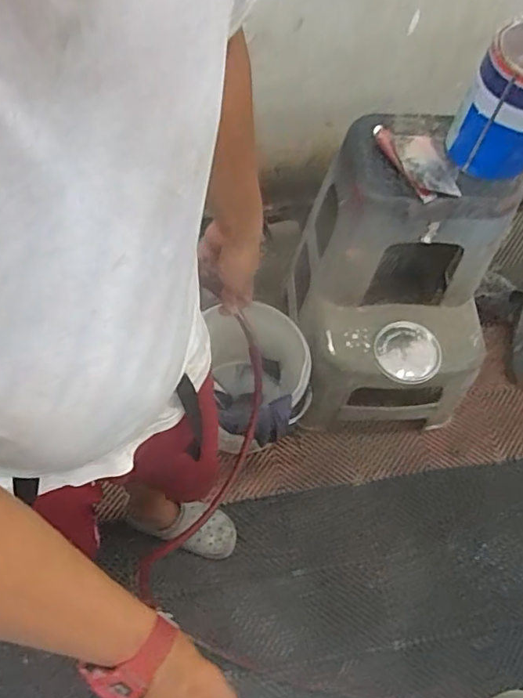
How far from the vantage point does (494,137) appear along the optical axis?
1.046 m

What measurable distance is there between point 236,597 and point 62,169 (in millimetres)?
1239

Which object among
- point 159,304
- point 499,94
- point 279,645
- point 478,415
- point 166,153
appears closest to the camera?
point 166,153

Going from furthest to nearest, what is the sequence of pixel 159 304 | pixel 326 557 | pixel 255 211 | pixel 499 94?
pixel 326 557 > pixel 499 94 > pixel 255 211 > pixel 159 304

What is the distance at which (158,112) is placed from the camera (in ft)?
0.918

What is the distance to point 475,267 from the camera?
49.55 inches

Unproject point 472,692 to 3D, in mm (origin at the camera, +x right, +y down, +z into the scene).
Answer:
(491, 799, 1211)

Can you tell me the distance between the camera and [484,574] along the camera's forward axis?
1.380 metres

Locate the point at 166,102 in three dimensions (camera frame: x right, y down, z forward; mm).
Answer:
(-46, -115, 280)

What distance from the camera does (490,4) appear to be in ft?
4.523

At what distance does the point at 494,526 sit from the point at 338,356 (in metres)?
0.671

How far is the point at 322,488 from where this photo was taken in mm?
1459

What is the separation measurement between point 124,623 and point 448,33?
4.859 ft

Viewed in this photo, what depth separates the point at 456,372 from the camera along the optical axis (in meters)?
1.267

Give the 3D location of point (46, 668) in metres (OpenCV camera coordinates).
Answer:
(-0.492, 0.731, 1.162)

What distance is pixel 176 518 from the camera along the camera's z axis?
50.74 inches

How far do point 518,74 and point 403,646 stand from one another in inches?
47.12

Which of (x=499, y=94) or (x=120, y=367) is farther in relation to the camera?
(x=499, y=94)

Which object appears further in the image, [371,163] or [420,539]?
[420,539]

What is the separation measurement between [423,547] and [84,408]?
124.7 cm

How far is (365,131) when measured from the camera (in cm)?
113.7

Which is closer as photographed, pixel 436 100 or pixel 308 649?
pixel 308 649

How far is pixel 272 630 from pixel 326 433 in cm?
52.0
